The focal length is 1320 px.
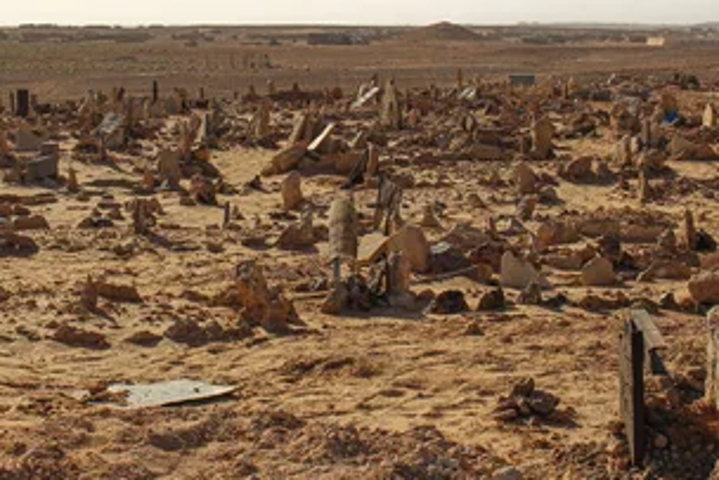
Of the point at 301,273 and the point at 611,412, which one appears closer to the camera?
the point at 611,412

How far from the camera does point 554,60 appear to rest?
58117mm

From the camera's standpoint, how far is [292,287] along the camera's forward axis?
37.0 ft

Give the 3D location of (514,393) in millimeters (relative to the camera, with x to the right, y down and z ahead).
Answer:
(886, 882, 7762)

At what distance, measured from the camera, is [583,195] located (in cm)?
1716

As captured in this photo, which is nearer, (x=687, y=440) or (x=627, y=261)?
(x=687, y=440)

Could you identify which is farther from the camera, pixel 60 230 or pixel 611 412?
pixel 60 230

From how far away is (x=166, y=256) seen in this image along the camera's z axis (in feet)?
42.0

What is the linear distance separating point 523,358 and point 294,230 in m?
4.92

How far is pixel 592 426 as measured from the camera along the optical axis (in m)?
7.47

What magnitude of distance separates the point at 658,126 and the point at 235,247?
1288 centimetres

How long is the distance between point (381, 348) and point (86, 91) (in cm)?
3012

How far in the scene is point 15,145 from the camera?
2131 cm

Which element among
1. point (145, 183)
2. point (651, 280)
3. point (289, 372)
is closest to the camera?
point (289, 372)

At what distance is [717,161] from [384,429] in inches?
537

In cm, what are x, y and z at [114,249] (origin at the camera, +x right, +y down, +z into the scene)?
(-242, 10, 1295)

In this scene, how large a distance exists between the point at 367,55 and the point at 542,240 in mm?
49976

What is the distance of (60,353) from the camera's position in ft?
29.9

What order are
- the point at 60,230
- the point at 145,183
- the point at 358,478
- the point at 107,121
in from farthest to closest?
the point at 107,121, the point at 145,183, the point at 60,230, the point at 358,478

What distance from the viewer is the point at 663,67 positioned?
164ft

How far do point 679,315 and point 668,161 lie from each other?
10108 mm

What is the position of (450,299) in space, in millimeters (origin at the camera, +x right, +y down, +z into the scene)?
(706, 459, 10445)

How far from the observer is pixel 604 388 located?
813cm
